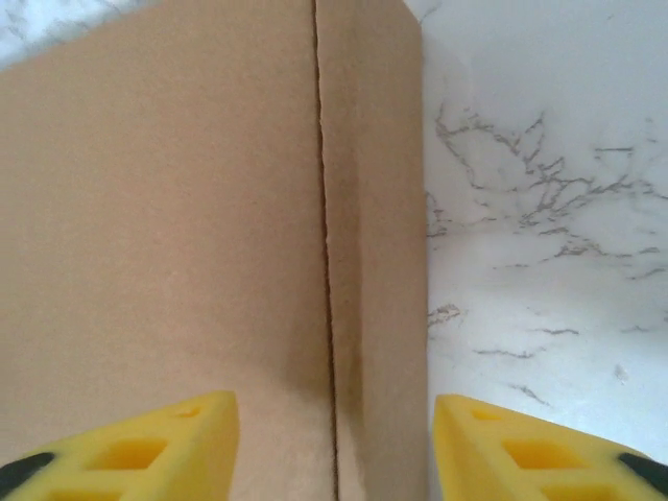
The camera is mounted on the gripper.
[request] Compute the depth of the narrow folded strip at 371,230 in camera coordinates. Measure in m. Leave out the unit.
[reply] 0.094
[request] From this vantage point, how far off is the spot at 285,125 (m)? Leave out the unit.
[reply] 0.093
[request] Is the gap between the camera and the spot at 194,16 smaller than 0.2 meters? True or false?
[reply] true
[request] What is the Euclidean distance between the spot at 342,238 and the spot at 506,311 (m)? Leave out the unit.
[reply] 0.062
[request] Find the depth of the spot at 506,311. Measure in m. Leave out the unit.
[reply] 0.122
[request] Please estimate how far the spot at 285,125 lies from the narrow folded strip at 371,230. Measure in m. Leave out the unit.
[reply] 0.031
[request] Which lies at the greater depth: the spot at 342,238 or the spot at 581,255?
[reply] spot at 581,255
